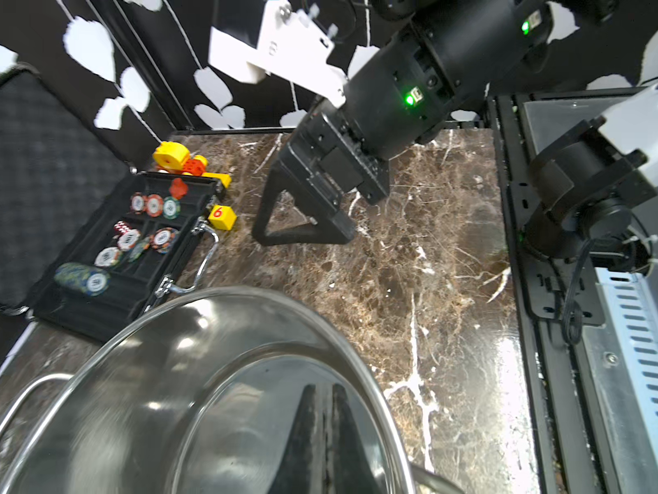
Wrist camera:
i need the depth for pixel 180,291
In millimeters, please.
Around 409mm
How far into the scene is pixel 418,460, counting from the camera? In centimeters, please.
Around 28.5cm
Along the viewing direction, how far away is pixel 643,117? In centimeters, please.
Around 22.2cm
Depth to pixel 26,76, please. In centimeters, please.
Around 40.2cm
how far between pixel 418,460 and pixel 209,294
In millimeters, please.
Around 257mm
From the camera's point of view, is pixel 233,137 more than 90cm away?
Nope
